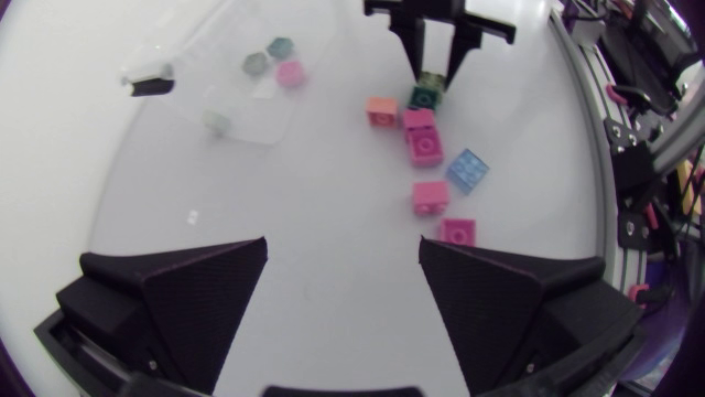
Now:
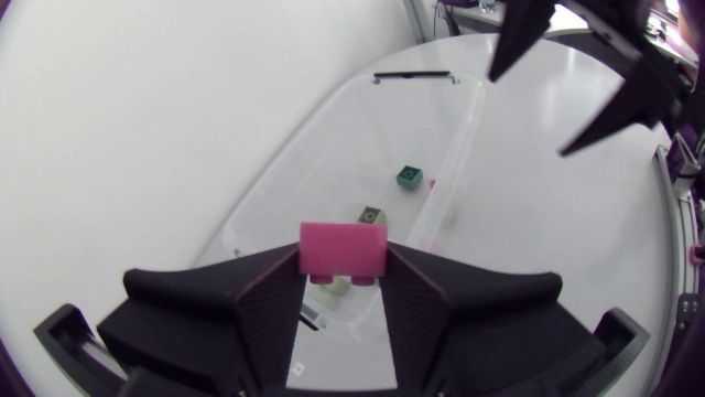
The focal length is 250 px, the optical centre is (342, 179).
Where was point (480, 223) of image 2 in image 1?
[348, 53]
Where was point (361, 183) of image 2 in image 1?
[240, 41]
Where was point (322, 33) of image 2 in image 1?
out of view
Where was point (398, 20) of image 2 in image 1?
out of view
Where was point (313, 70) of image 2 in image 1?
out of view
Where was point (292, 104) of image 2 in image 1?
[191, 12]
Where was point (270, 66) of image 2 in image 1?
out of view
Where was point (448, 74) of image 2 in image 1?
out of view
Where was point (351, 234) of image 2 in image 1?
moved
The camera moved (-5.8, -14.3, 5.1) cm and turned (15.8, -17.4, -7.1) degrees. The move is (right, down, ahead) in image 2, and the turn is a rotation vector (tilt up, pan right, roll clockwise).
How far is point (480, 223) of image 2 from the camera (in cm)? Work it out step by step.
In image 1: (348, 53)
Lens distortion: too large to triangulate
Depth by eye ≈ 30.5 cm
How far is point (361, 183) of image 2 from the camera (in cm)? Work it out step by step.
In image 1: (240, 41)
Lens distortion: too large to triangulate
Depth by eye ≈ 38.6 cm
